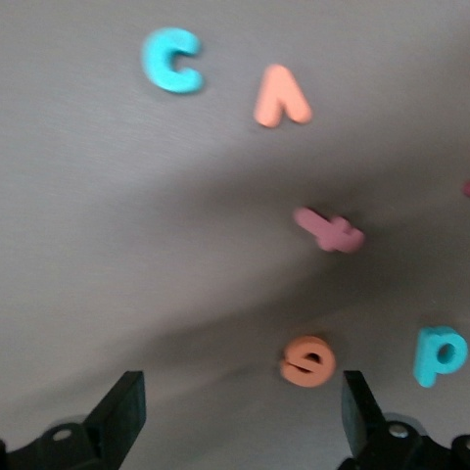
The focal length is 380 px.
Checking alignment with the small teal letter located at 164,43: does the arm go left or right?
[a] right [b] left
b
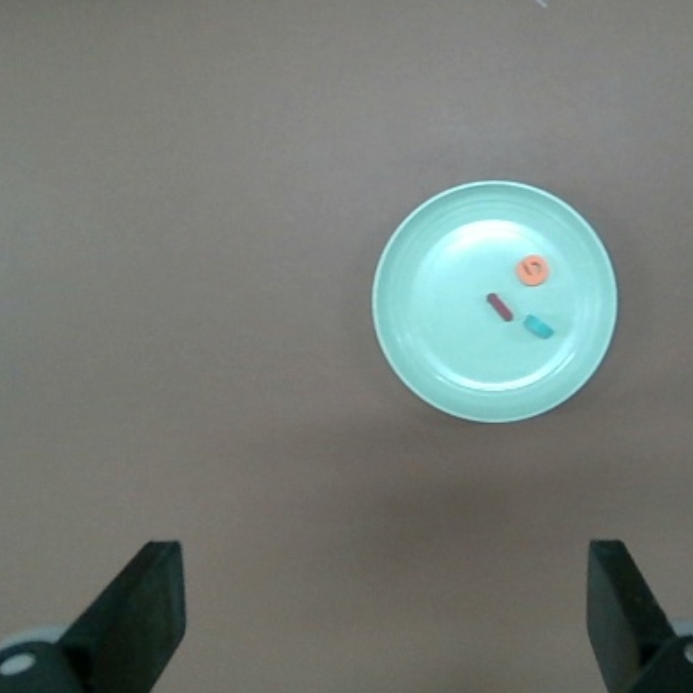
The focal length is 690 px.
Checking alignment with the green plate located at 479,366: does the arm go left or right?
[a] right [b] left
a
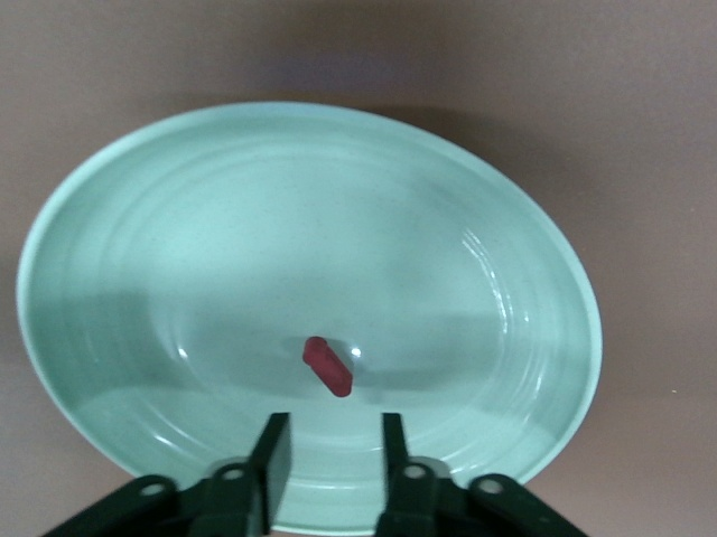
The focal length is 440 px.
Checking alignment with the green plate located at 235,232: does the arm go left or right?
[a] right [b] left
b
